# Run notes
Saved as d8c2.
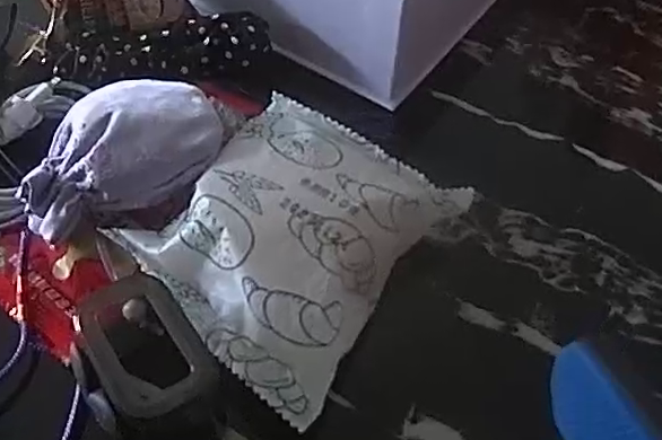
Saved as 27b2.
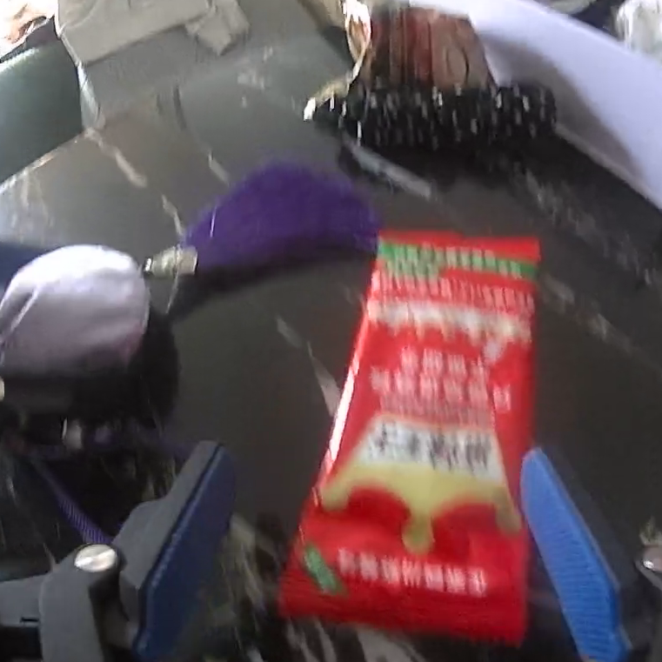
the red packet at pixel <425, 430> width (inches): 2.2
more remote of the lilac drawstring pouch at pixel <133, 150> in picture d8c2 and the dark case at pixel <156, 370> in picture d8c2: lilac drawstring pouch
